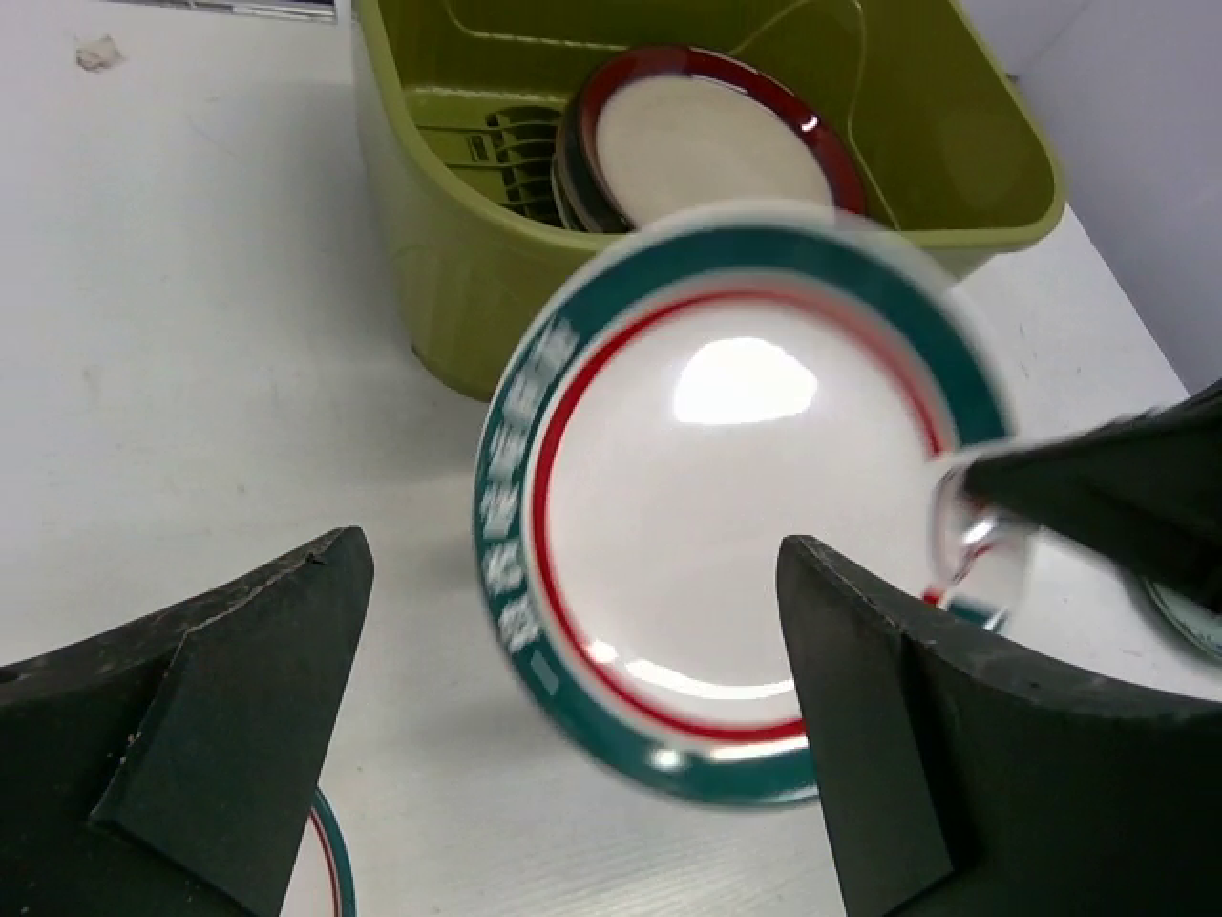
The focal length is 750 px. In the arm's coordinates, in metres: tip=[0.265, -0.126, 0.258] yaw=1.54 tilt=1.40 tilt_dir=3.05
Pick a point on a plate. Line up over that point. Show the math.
Plate: pixel (753, 377)
Spot straight below the gripper: (417, 738)
Error right in the picture ≈ 0.088 m
Error up in the picture ≈ 0.105 m
Picture right, in the arm's axes = (cos(yaw), sin(yaw)) = (cos(1.54), sin(1.54)) = (0.031, 1.000)
Picture up, in the arm's axes = (-sin(yaw), cos(yaw)) = (-1.000, 0.031)
Move = error right * picture right + error up * picture up = 0.088 * (0.031, 1.000) + 0.105 * (-1.000, 0.031) = (-0.102, 0.091) m
New position = tip + move = (0.265, -0.126) + (-0.102, 0.091) = (0.163, -0.035) m
Distance to move = sqrt((-0.102)^2 + 0.091^2) = 0.137 m
Lined up before the move (within 0.02 m)? 0.137 >= 0.02, so no
